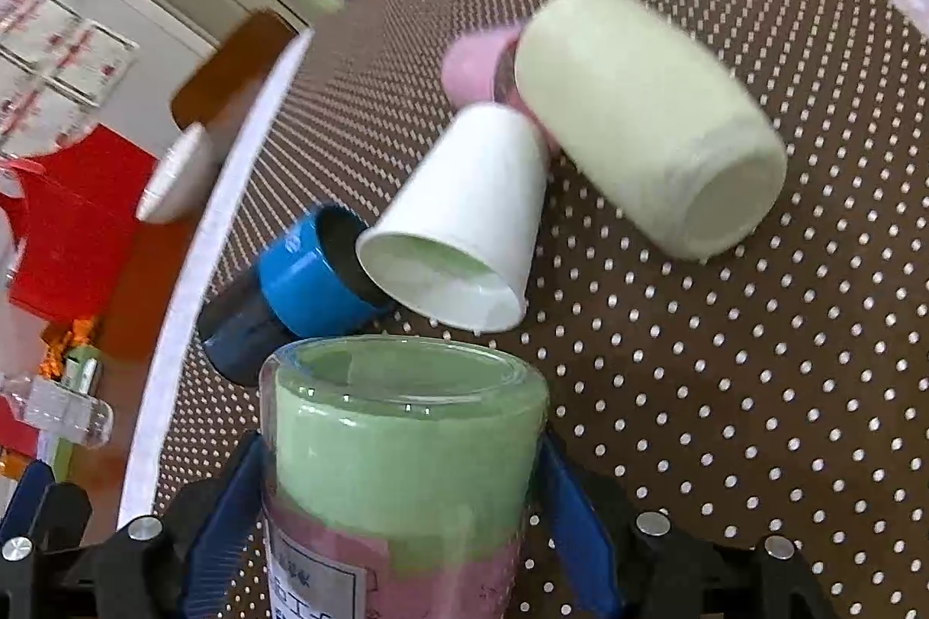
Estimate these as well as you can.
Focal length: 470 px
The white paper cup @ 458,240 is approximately 2.4 inches in width.
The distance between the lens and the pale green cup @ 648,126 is 4.9 inches.
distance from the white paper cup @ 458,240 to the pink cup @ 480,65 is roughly 4.3 inches
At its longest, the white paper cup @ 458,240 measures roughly 3.9 inches.
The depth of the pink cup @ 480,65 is 8.1 inches.
